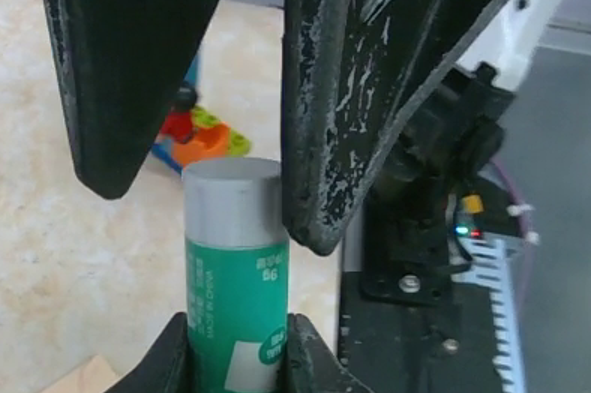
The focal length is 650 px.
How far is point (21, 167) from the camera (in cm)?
51.9
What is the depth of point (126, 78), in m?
0.13
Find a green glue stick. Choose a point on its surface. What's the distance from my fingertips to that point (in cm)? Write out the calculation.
Where the fingertips would meet: at (241, 332), depth ~ 14.9 cm
Green glue stick: at (237, 293), depth ~ 11.4 cm
Forward = object depth - fingertip depth = 11.4 - 14.9 = -3.5 cm
Right of the fingertips ~ -0.1 cm
Down from the fingertips ~ -1.1 cm
Straight-line distance = sqrt(forward**2 + right**2 + down**2) = sqrt((-3.5)**2 + (-0.1)**2 + (-1.1)**2) = 3.7 cm
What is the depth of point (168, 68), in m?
0.14
